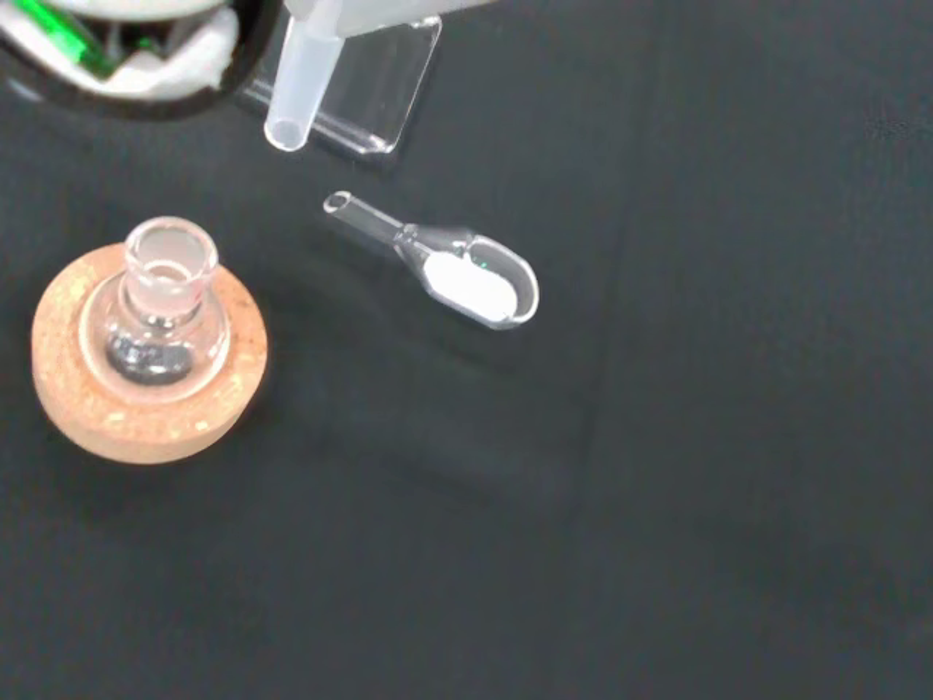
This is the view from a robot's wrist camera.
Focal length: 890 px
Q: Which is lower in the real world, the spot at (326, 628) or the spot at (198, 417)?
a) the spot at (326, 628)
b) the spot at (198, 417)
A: a
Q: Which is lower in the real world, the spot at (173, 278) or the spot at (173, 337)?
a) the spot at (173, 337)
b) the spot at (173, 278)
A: a
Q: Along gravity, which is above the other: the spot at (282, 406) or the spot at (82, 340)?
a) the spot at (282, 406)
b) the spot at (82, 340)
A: b
